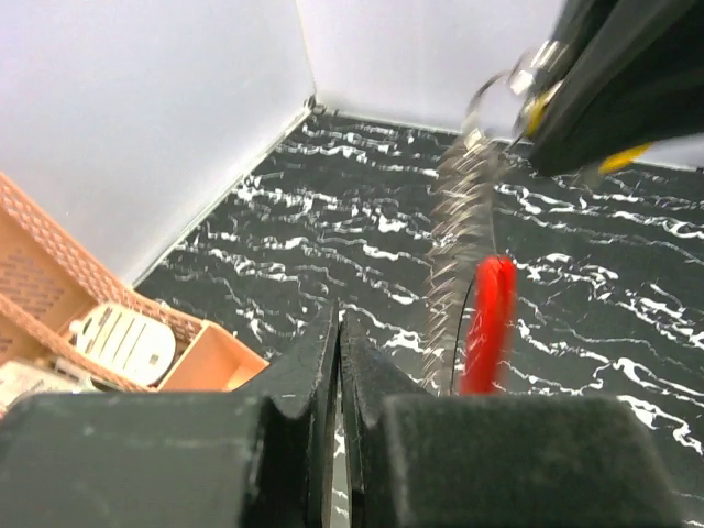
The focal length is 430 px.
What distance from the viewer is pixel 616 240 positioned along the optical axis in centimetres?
52.1

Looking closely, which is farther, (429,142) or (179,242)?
(429,142)

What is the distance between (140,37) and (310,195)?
311mm

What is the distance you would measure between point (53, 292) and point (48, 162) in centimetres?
16.1

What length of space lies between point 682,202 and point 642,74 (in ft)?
1.893

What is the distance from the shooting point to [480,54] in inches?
25.79

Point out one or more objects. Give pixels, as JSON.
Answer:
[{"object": "red tag", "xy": [490, 325]}, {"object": "ring", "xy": [493, 100]}]

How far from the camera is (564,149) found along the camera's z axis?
0.385 ft

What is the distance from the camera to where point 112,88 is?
55.2 centimetres

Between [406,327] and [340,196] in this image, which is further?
[340,196]

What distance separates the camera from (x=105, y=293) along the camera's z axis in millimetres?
535

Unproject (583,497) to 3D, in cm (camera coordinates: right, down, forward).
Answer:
(1.6, 1.6, 2.9)

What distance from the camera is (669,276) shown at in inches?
18.77

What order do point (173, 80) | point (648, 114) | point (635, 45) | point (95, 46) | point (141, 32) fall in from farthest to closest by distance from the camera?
point (173, 80)
point (141, 32)
point (95, 46)
point (648, 114)
point (635, 45)

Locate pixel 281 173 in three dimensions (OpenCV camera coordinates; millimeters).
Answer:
(-107, -159, 734)

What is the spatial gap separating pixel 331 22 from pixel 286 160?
0.837 feet

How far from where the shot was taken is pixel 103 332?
0.523 meters

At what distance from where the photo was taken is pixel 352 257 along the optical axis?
22.77 inches
